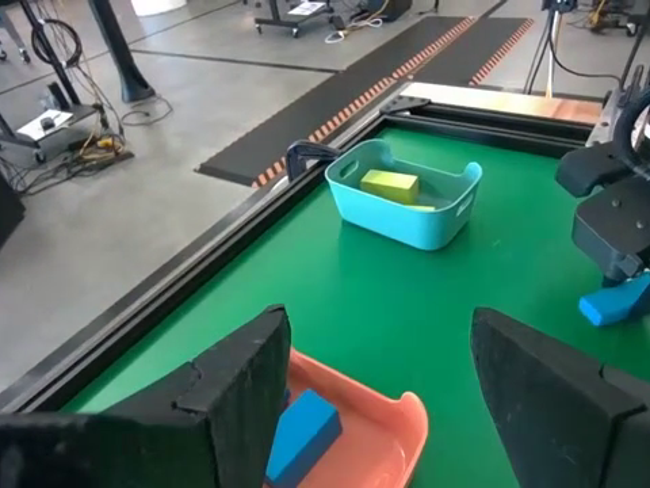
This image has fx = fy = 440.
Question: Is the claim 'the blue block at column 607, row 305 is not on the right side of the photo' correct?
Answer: no

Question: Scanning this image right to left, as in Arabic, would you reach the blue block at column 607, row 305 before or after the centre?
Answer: before

